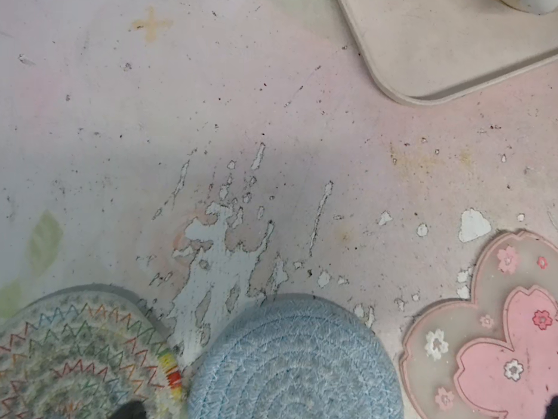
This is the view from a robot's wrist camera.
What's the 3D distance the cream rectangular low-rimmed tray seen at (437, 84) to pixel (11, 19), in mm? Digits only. 264
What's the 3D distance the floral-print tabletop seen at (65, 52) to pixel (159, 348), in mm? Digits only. 172
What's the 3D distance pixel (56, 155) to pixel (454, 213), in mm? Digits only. 232
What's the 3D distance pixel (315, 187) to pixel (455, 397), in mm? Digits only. 132
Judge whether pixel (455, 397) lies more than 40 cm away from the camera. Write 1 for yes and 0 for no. 0
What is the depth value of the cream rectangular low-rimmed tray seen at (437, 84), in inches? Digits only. 10
